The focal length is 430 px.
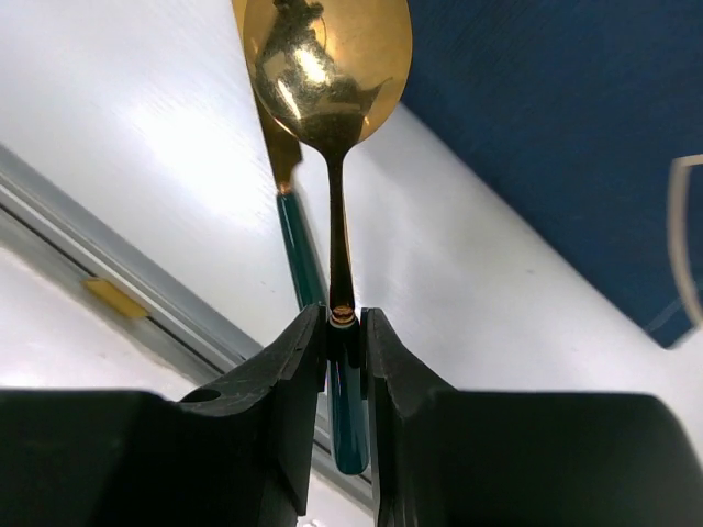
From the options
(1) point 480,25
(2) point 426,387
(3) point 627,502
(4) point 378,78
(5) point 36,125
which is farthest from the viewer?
(5) point 36,125

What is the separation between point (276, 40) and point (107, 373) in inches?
9.57

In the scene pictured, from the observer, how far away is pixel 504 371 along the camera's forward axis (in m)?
0.243

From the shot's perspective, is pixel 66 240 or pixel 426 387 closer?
pixel 426 387

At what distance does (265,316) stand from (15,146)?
155 millimetres

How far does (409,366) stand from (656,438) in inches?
2.43

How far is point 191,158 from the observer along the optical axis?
21.3cm

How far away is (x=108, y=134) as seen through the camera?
0.212 meters

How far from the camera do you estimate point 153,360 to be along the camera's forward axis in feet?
0.834

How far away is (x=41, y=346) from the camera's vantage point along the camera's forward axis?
0.845ft

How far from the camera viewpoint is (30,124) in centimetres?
21.3

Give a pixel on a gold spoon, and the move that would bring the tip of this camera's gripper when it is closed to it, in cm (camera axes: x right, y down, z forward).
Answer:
(330, 66), offset (-0.1, -6.5, -4.8)

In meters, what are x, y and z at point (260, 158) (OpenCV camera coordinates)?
(-0.049, -0.049, 0.210)

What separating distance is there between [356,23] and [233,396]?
0.084 meters

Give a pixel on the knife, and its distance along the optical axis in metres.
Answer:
[294, 232], 0.216 metres

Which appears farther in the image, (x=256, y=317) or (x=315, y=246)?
(x=256, y=317)

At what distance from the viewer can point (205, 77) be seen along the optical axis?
19.7 cm

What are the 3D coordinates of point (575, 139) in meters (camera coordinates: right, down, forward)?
(0.096, -0.054, 0.191)

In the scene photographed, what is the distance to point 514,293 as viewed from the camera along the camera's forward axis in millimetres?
225
